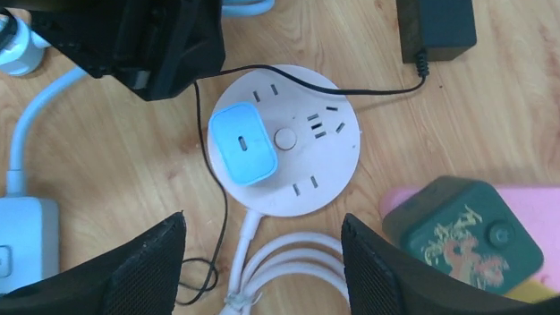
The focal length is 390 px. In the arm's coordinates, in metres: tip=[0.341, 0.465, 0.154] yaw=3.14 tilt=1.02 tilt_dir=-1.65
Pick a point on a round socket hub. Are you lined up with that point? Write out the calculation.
Round socket hub: pixel (323, 150)
Going straight down, the gripper lands at: (249, 223)
Gap right in the image ≈ 0.047 m
Gap up in the image ≈ 0.047 m
Image right, in the arm's axes = (cos(yaw), sin(yaw)) = (cos(3.14), sin(3.14)) = (-1.000, 0.002)
Image up, in the arm's axes = (-sin(yaw), cos(yaw)) = (-0.002, -1.000)
Move = gap right × image right + gap up × image up = 0.047 × (-1.000, 0.002) + 0.047 × (-0.002, -1.000) = (-0.047, -0.047) m
Target = tip + move = (0.341, 0.465) + (-0.047, -0.047) = (0.294, 0.418) m
Distance to move = √((-0.047)² + (-0.047)²) = 0.066 m
Lined up (within 0.02 m)? 0.066 ≥ 0.02, so no
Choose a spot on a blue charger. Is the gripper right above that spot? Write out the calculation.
Blue charger: pixel (242, 144)
Going straight down, the gripper lands at: (249, 223)
Gap right in the image ≈ -0.007 m
Gap up in the image ≈ 0.040 m
Image right, in the arm's axes = (cos(yaw), sin(yaw)) = (cos(3.14), sin(3.14)) = (-1.000, 0.002)
Image up, in the arm's axes = (-sin(yaw), cos(yaw)) = (-0.002, -1.000)
Move = gap right × image right + gap up × image up = -0.007 × (-1.000, 0.002) + 0.040 × (-0.002, -1.000) = (0.007, -0.040) m
Target = tip + move = (0.341, 0.465) + (0.007, -0.040) = (0.348, 0.425) m
Distance to move = √(0.007² + (-0.040)²) = 0.041 m
Lined up (within 0.02 m)? 0.041 ≥ 0.02, so no
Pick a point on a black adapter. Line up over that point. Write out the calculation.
Black adapter: pixel (437, 3)
Going straight down, the gripper lands at: (249, 223)
Gap right in the image ≈ 0.129 m
Gap up in the image ≈ 0.153 m
Image right, in the arm's axes = (cos(yaw), sin(yaw)) = (cos(3.14), sin(3.14)) = (-1.000, 0.002)
Image up, in the arm's axes = (-sin(yaw), cos(yaw)) = (-0.002, -1.000)
Move = gap right × image right + gap up × image up = 0.129 × (-1.000, 0.002) + 0.153 × (-0.002, -1.000) = (-0.129, -0.153) m
Target = tip + move = (0.341, 0.465) + (-0.129, -0.153) = (0.212, 0.312) m
Distance to move = √((-0.129)² + (-0.153)²) = 0.200 m
Lined up to begin with (within 0.02 m)? 0.200 ≥ 0.02, so no
